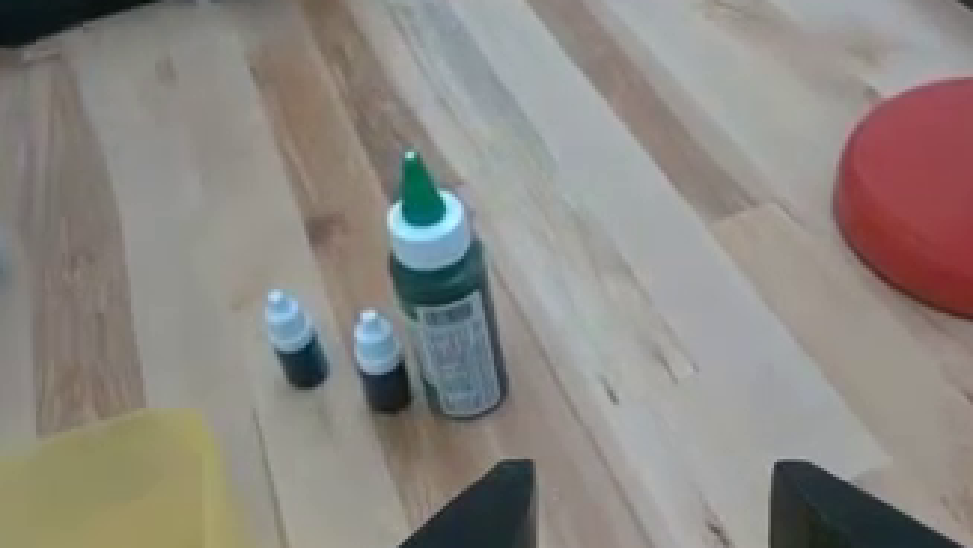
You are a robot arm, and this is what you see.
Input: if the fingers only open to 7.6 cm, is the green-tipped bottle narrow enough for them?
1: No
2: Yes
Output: 2
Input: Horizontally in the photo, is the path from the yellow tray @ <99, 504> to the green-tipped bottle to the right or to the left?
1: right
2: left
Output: 1
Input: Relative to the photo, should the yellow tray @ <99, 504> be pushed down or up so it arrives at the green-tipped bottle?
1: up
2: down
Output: 1
